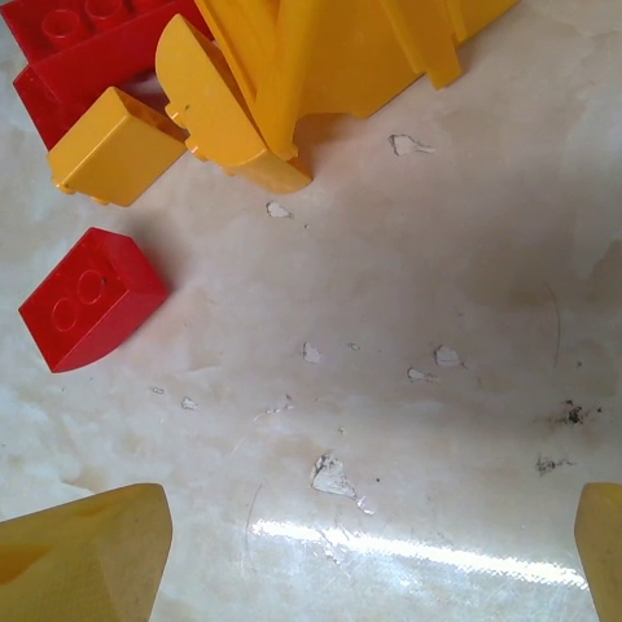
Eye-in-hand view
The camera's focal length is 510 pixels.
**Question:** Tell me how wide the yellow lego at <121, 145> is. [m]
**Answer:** 0.041 m

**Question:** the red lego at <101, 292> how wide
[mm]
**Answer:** 36 mm

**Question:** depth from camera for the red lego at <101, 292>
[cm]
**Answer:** 18.0 cm

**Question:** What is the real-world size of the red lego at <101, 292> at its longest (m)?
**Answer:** 0.052 m

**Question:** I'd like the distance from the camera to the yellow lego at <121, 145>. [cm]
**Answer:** 18.2 cm

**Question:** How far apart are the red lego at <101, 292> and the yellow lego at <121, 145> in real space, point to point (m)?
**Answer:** 0.053 m

